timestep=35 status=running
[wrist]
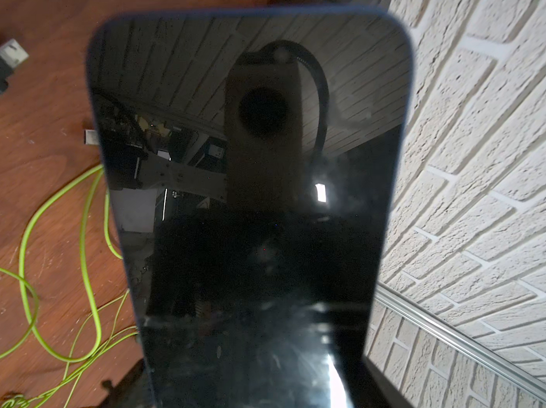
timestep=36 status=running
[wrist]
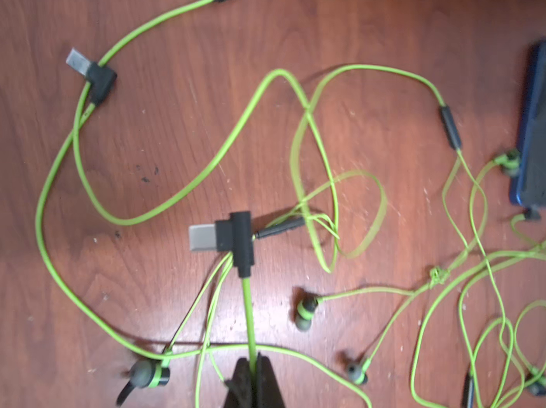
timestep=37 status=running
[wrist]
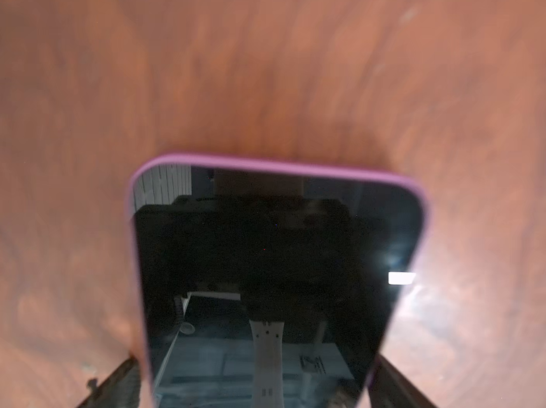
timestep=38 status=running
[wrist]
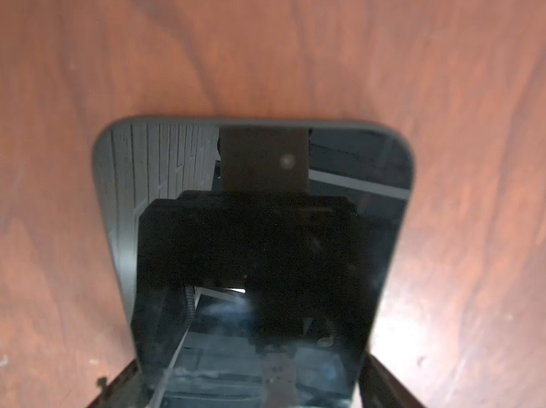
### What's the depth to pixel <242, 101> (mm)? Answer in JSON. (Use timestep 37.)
{"estimate_mm": 63}

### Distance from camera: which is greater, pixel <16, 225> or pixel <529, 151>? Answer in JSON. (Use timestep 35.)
{"estimate": "pixel <529, 151>"}

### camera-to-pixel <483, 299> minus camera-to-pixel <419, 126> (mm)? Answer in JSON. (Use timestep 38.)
{"estimate_mm": 22}

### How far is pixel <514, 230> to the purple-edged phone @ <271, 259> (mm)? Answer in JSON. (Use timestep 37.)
{"estimate_mm": 70}

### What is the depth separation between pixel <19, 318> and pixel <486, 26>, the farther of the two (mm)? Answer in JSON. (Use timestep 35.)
{"estimate_mm": 149}

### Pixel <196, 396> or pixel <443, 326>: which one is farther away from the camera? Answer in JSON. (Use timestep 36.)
{"estimate": "pixel <443, 326>"}

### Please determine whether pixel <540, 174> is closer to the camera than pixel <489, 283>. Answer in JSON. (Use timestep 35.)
{"estimate": true}

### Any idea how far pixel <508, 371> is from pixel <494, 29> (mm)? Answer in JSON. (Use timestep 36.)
{"estimate_mm": 323}

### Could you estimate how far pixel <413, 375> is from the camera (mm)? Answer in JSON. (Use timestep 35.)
{"estimate_mm": 653}

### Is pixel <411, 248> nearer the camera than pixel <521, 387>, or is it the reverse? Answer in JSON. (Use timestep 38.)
{"estimate": "pixel <411, 248>"}

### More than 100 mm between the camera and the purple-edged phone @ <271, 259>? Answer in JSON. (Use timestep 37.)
{"estimate": false}

